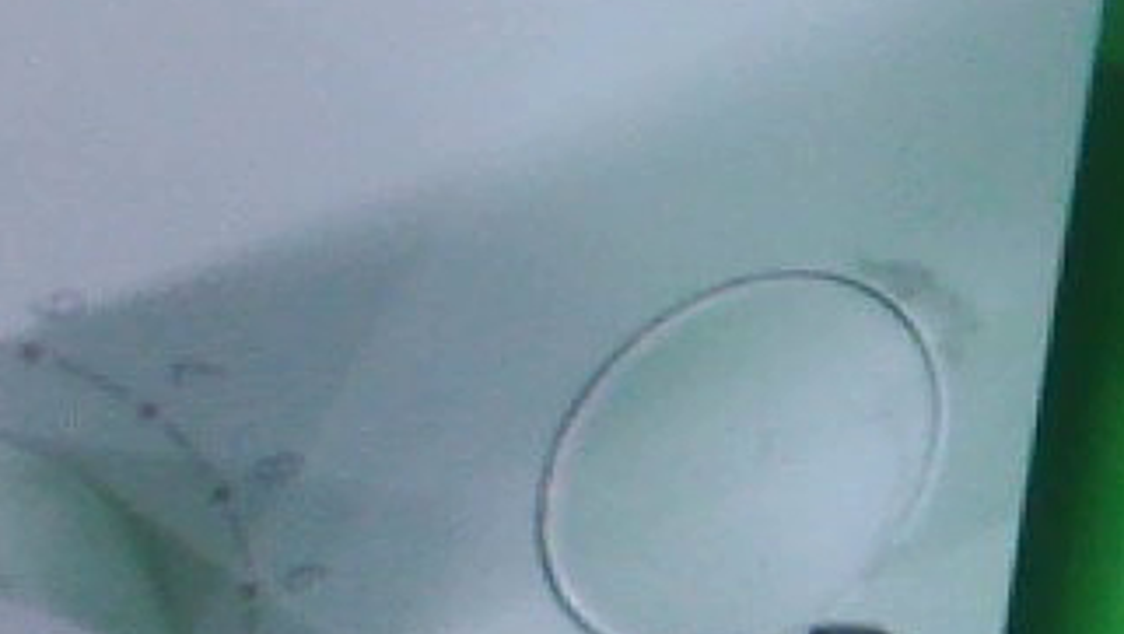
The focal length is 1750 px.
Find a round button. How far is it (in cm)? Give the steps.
Location: (747, 460)
Edge pixels: (580, 626), (899, 306)
Size in pixels = √((899 − 580)² + (626 − 306)²) = 452 px
True size ≈ 3.5 cm
Distance = focal length × true size / size in pixels = 1750 × 3.5 / 452 = 13.6 cm
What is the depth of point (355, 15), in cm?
10.6
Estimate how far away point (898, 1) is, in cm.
12.2
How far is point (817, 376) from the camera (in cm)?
13.3
